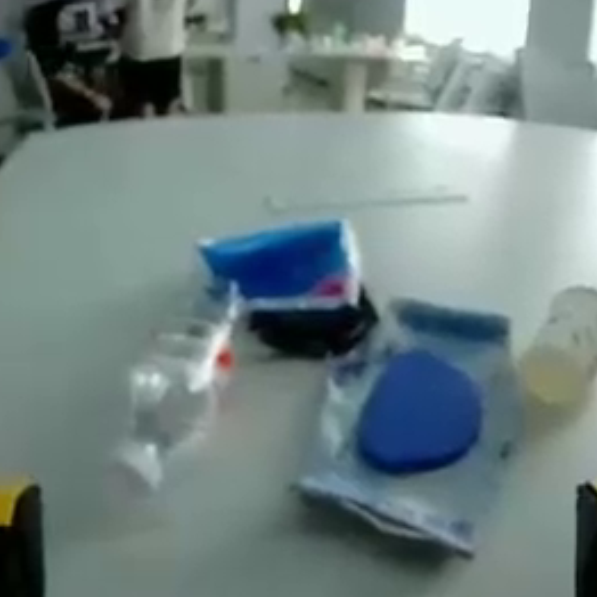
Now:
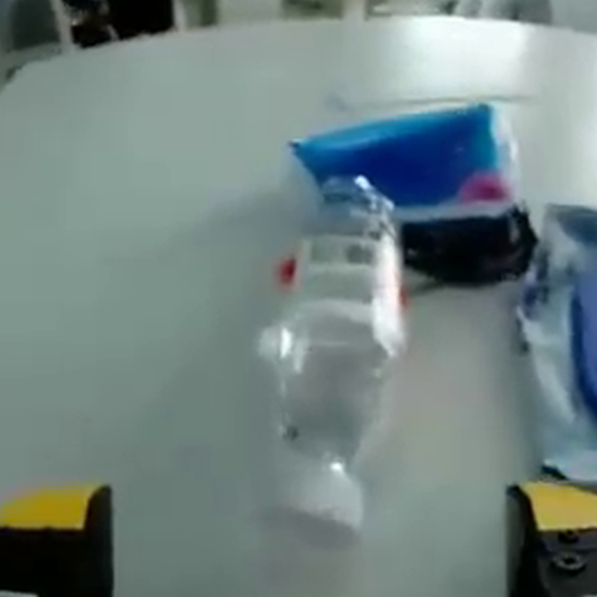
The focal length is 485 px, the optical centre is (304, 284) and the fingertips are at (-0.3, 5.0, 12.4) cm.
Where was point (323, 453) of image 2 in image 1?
[147, 442]
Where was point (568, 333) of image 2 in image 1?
[365, 397]
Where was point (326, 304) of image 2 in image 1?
[165, 359]
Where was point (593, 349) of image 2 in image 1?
[377, 410]
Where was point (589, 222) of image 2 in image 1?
[418, 314]
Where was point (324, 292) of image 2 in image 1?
[166, 352]
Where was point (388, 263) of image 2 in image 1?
[218, 339]
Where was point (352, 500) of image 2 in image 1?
[154, 468]
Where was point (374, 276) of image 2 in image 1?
[203, 346]
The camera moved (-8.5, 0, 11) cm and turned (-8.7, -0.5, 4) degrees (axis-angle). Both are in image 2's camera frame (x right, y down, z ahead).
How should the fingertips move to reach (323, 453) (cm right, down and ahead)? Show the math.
Same point in image 1: (147, 442)
Lens distortion: too large to triangulate
Depth ~ 15.3 cm
Right of the camera ~ 0.6 cm
Down from the camera ~ 5.6 cm
From the fingertips = (right, down, depth) - fingertips = (0.6, 5.6, 15.3) - (-0.3, 5.0, 12.4) = (0.9, 0.6, 2.9) cm
Between the fingers? no
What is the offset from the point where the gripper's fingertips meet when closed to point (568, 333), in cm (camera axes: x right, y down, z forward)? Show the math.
Same point in image 1: (365, 397)
Lens distortion: too large to triangulate
Depth ~ 21.5 cm
Right of the camera ~ 13.2 cm
Down from the camera ~ 2.5 cm
From the fingertips = (right, down, depth) - fingertips = (13.2, 2.5, 21.5) - (-0.3, 5.0, 12.4) = (13.5, -2.5, 9.1) cm
Between the fingers? no
